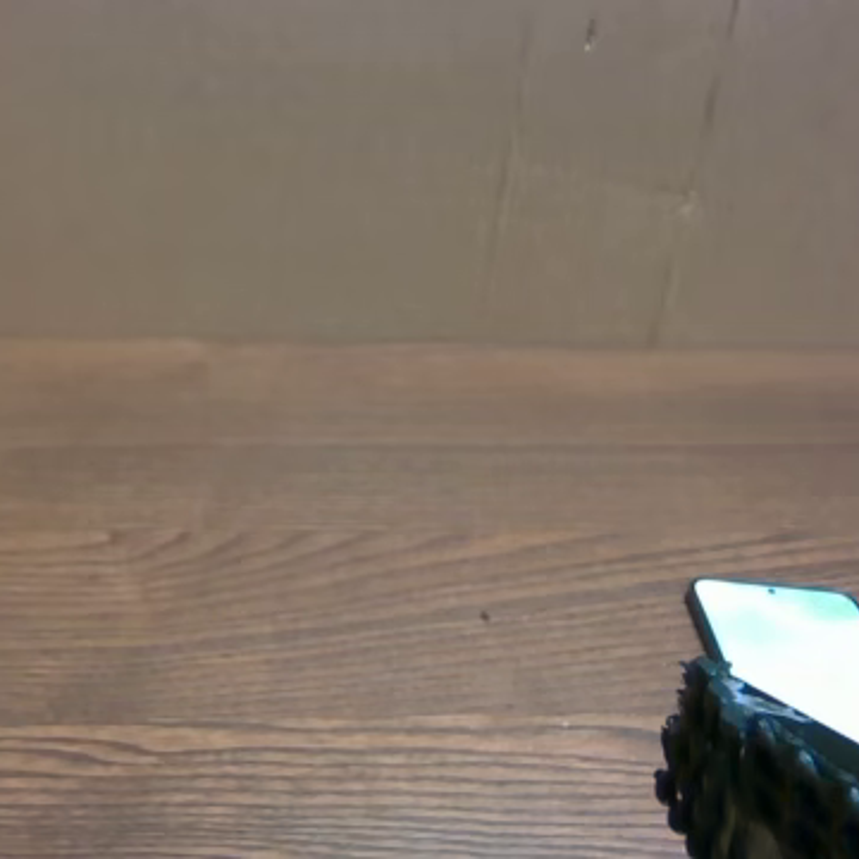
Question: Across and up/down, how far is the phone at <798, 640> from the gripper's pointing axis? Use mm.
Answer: 207mm right and 155mm down

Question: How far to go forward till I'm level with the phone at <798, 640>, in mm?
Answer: 188mm

